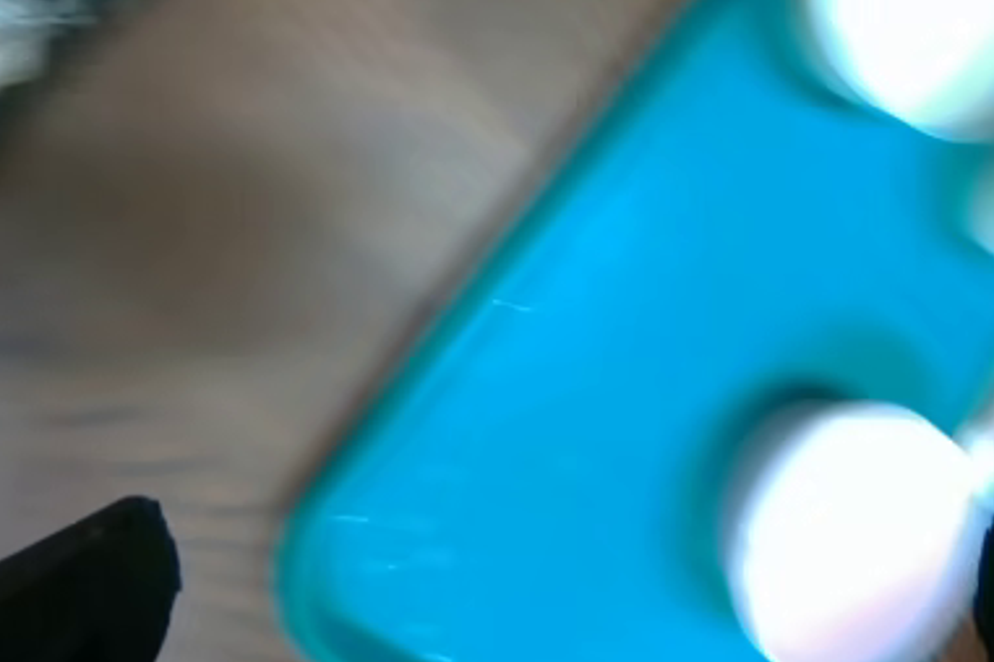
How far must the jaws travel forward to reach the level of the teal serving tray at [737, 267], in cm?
25.0 cm
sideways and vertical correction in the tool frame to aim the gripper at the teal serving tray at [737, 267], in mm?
right: 67 mm and down: 96 mm
